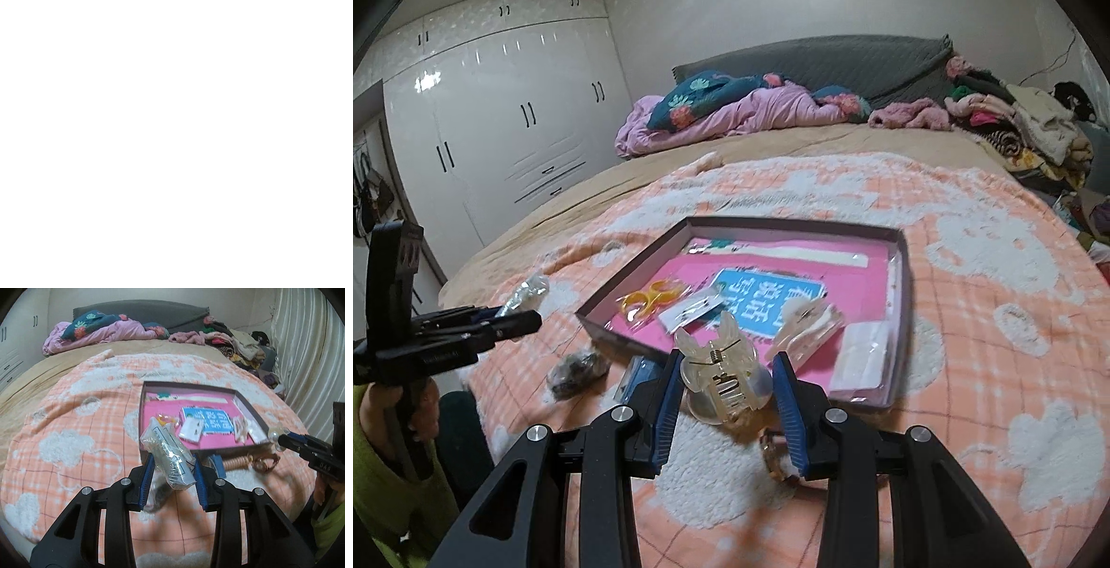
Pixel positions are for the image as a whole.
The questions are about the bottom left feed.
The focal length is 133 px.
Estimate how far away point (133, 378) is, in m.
0.42
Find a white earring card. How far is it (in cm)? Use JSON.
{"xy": [192, 431], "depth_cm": 26.2}
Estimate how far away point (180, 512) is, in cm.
16.3
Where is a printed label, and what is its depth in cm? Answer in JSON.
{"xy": [170, 458], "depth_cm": 11.0}
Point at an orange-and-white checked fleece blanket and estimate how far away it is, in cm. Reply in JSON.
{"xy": [71, 426], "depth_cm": 23.9}
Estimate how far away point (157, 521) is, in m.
0.15
